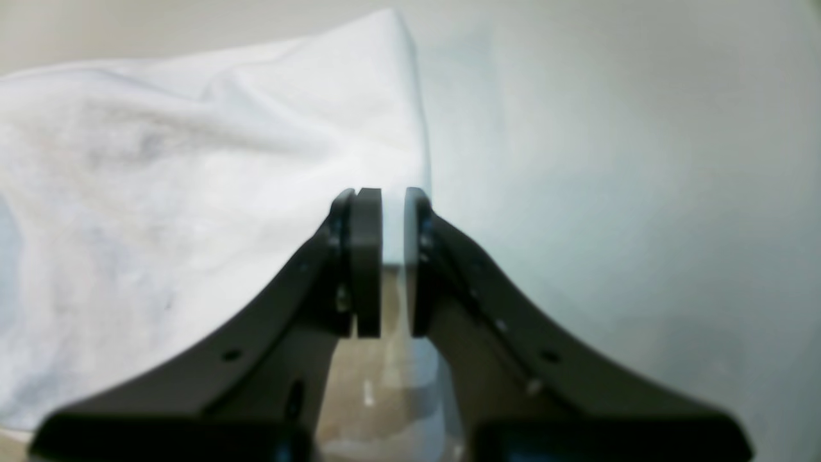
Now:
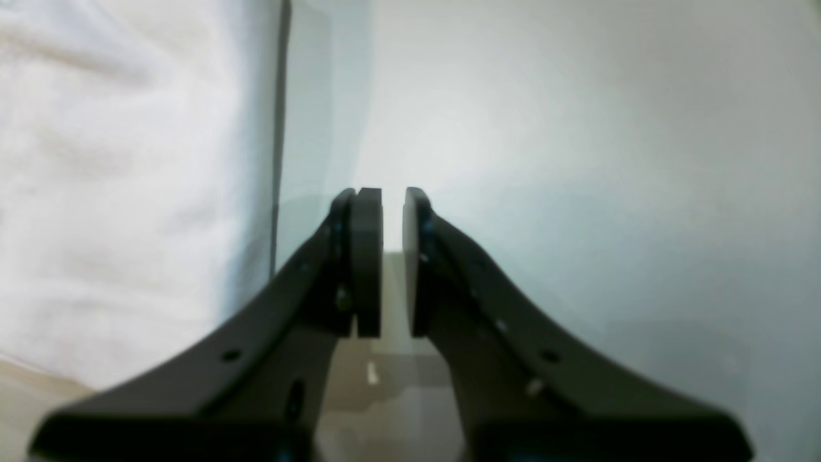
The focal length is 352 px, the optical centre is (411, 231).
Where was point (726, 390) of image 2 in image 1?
hidden
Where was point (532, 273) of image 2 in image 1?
hidden
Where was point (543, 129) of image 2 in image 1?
[457, 173]
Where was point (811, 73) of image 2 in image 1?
[674, 110]
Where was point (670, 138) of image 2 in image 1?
[563, 173]
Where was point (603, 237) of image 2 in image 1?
[516, 260]
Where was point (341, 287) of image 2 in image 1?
on the gripper
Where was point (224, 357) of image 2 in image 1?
on the gripper
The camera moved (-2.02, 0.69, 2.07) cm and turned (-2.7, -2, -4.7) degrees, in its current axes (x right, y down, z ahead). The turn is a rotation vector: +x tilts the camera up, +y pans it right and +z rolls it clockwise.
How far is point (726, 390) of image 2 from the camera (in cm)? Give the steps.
Match in image 1: hidden, so can't triangulate
Depth ~ 12.8 cm
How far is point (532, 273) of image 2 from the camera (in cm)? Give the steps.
Match in image 1: hidden, so can't triangulate
Depth ~ 12.8 cm
